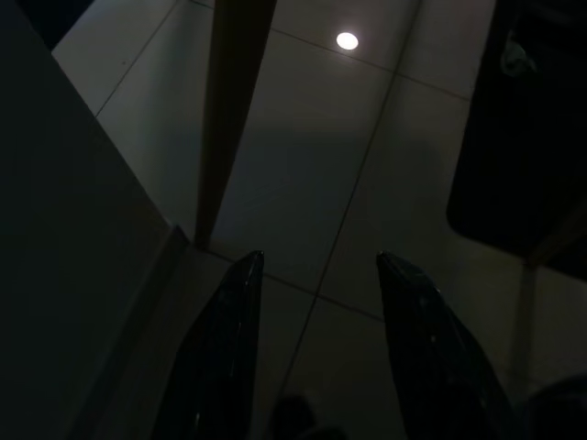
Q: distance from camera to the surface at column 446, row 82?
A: Approx. 88.9 cm.
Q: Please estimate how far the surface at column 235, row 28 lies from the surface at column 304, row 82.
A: Approx. 61.4 cm.
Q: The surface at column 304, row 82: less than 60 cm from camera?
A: Nope.
